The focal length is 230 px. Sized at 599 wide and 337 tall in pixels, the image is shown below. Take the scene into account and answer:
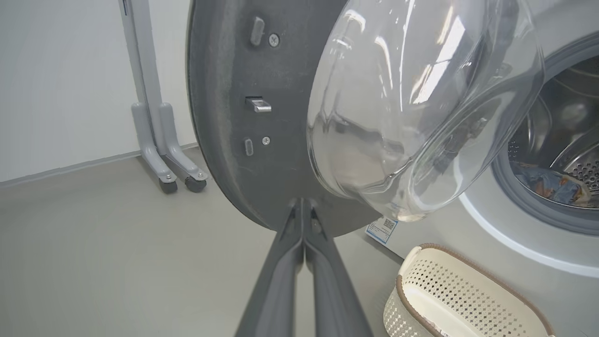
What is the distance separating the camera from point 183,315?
44.3cm

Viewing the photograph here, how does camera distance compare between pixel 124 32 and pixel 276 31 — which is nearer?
pixel 276 31

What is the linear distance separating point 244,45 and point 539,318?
0.649 m

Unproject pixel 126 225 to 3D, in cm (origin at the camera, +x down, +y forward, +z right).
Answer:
(16.8, 59.5, -46.6)

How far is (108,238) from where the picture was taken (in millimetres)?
554

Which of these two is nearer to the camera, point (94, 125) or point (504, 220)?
point (504, 220)

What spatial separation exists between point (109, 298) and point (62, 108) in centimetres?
53.9

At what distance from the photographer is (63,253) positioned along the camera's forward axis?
50.1 centimetres

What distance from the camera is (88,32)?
0.571 m

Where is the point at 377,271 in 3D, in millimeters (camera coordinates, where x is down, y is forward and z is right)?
(284, 588, 206)

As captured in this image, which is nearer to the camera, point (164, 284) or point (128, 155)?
point (164, 284)

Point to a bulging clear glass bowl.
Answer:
(412, 107)

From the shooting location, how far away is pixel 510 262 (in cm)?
42.3

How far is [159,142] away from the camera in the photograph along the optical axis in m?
0.804

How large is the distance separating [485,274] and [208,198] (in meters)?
0.739

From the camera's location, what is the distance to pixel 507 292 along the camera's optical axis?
1.405 ft

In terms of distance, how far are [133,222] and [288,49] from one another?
0.695 meters

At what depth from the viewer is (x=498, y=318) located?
448 mm
